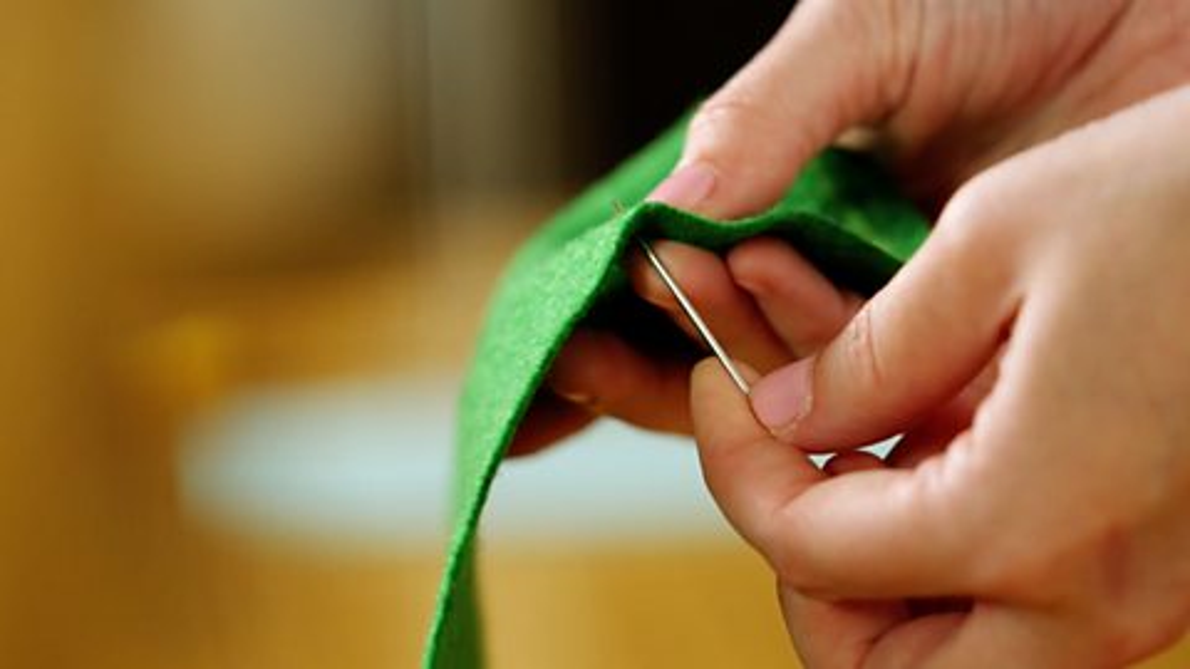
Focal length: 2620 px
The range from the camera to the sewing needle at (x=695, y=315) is 374 mm.
